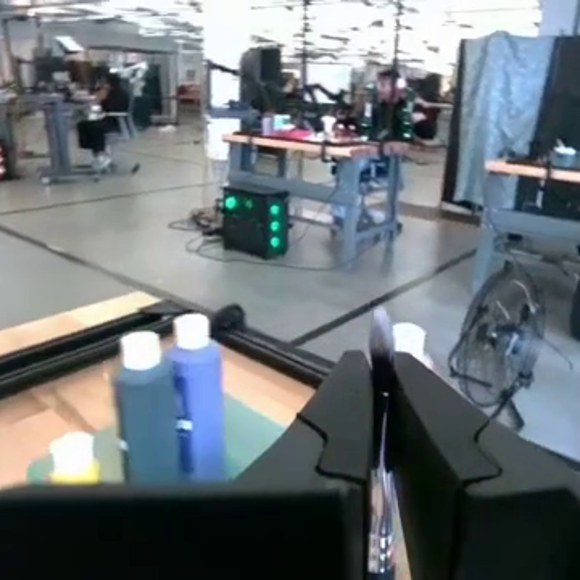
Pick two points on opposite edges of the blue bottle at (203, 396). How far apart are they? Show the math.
Physical size: about 4.0 cm
Endpoints: (177, 398), (223, 396)
Apparent size = sqrt((223 - 177)^2 + (398 - 396)^2) = 46 px
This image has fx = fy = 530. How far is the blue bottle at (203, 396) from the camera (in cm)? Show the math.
Distance = focal length * physical size / apparent size = 530 * 4.0 / 46 = 46.1 cm
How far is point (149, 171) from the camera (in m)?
6.057
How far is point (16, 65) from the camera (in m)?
5.075
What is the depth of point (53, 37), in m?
5.034
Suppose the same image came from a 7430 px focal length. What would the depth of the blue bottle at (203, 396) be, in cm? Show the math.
Distance = focal length * physical size / apparent size = 7430 * 4.0 / 46 = 646.1 cm
